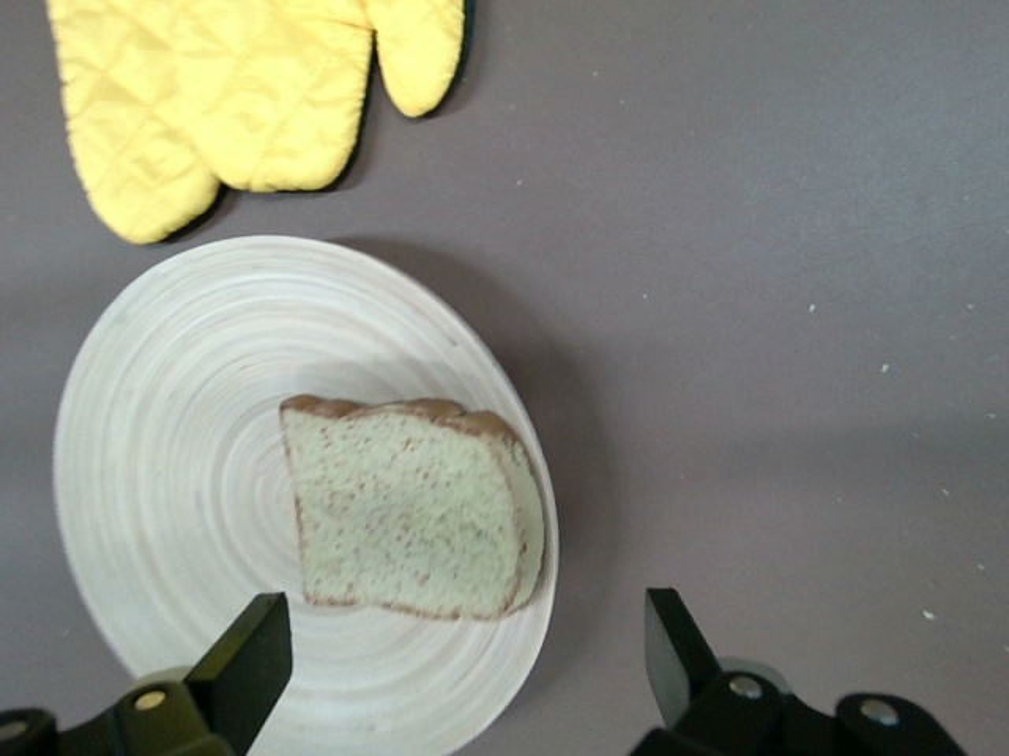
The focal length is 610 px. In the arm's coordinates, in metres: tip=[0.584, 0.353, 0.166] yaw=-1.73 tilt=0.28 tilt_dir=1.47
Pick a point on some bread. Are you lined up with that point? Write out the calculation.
Bread: at (418, 504)
Spot straight below the gripper: (570, 454)
Offset right in the picture: about -0.070 m
Offset up in the picture: about -0.020 m
Picture right, in the arm's axes = (cos(yaw), sin(yaw)) = (cos(-1.73), sin(-1.73)) = (-0.159, -0.987)
Picture up, in the arm's axes = (-sin(yaw), cos(yaw)) = (0.987, -0.159)
Move = offset right * picture right + offset up * picture up = -0.070 * (-0.159, -0.987) + (-0.020) * (0.987, -0.159) = (-0.009, 0.072) m
New position = tip + move = (0.584, 0.353) + (-0.009, 0.072) = (0.575, 0.425) m
Length of the move = sqrt((-0.009)^2 + 0.072^2) = 0.073 m
Lined up (within 0.02 m)? 0.073 >= 0.02, so no
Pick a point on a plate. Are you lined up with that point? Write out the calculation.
Plate: at (169, 468)
Spot straight below the gripper: (570, 454)
Offset right in the picture: about -0.234 m
Offset up in the picture: about -0.016 m
Picture right, in the arm's axes = (cos(yaw), sin(yaw)) = (cos(-1.73), sin(-1.73)) = (-0.159, -0.987)
Picture up, in the arm's axes = (-sin(yaw), cos(yaw)) = (0.987, -0.159)
Move = offset right * picture right + offset up * picture up = -0.234 * (-0.159, -0.987) + (-0.016) * (0.987, -0.159) = (0.021, 0.234) m
New position = tip + move = (0.584, 0.353) + (0.021, 0.234) = (0.605, 0.587) m
Length of the move = sqrt(0.021^2 + 0.234^2) = 0.235 m
Lined up (within 0.02 m)? 0.235 >= 0.02, so no
